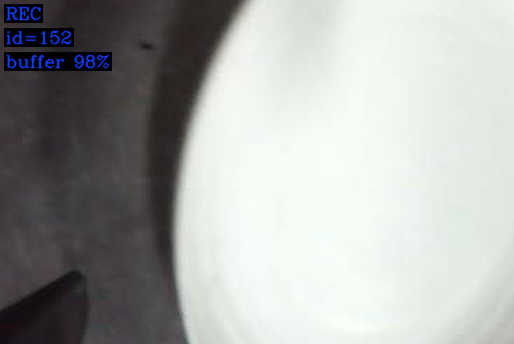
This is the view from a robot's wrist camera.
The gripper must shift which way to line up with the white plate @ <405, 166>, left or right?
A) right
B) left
A
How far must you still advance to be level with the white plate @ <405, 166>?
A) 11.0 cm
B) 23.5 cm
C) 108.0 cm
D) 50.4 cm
A
